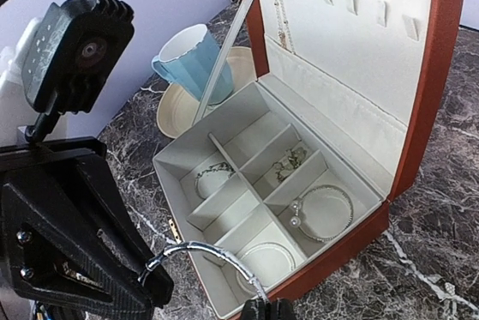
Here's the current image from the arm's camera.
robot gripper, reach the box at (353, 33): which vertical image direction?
up
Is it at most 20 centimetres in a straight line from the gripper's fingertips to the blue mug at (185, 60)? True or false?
false
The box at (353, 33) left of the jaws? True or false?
false
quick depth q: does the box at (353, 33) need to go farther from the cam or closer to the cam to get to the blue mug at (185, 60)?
farther
